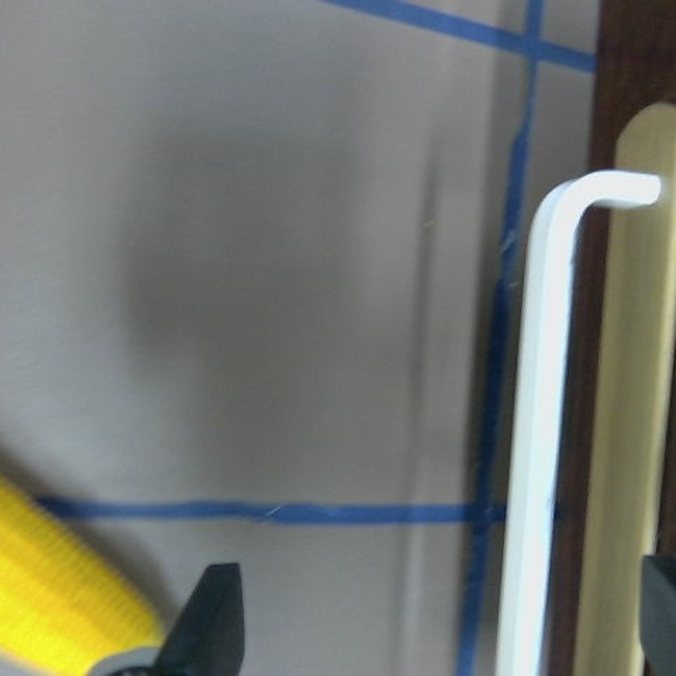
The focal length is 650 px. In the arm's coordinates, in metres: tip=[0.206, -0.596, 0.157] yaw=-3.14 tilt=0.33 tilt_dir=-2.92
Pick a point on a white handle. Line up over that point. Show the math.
White handle: pixel (544, 421)
Spot straight below the gripper: (308, 448)
Error right in the picture ≈ 0.038 m
Error up in the picture ≈ 0.033 m
Picture right, in the arm's axes = (cos(yaw), sin(yaw)) = (cos(-3.14), sin(-3.14)) = (-1.000, -0.002)
Picture up, in the arm's axes = (-sin(yaw), cos(yaw)) = (0.002, -1.000)
Move = error right × picture right + error up × picture up = 0.038 × (-1.000, -0.002) + 0.033 × (0.002, -1.000) = (-0.038, -0.033) m
Target = tip + move = (0.206, -0.596) + (-0.038, -0.033) = (0.168, -0.629) m
Distance to move = √((-0.038)² + (-0.033)²) = 0.050 m
Lined up before moving (within 0.02 m)? 0.050 ≥ 0.02, so no
